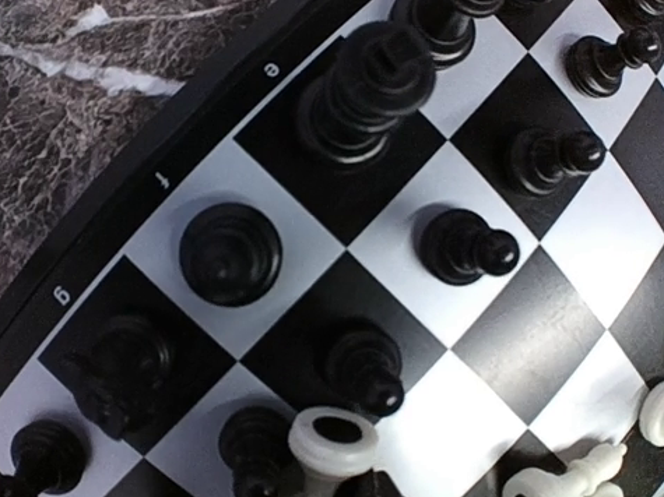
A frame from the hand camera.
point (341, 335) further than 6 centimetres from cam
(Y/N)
Y.
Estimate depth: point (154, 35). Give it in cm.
Maybe 10.4 centimetres.
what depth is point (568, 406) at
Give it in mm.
Approximately 107 millimetres.
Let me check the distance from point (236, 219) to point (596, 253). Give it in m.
I get 0.084 metres.
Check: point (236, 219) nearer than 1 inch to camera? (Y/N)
N.
